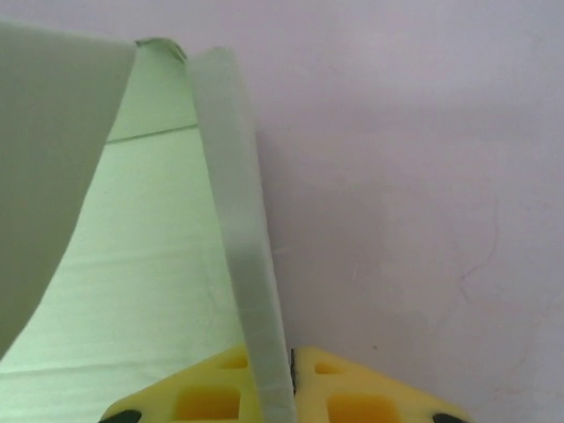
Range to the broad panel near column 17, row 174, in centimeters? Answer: 5.5 centimeters
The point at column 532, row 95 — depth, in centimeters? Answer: 10.0 centimeters
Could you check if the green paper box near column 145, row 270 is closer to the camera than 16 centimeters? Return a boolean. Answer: True
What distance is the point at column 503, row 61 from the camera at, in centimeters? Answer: 10.1 centimeters
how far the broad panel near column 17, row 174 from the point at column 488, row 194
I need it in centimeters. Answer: 9.5 centimeters
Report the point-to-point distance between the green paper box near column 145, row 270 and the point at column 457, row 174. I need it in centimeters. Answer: 8.1 centimeters
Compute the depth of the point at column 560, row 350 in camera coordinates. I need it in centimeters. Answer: 9.6 centimeters
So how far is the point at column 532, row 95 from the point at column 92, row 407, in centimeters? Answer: 13.3 centimeters
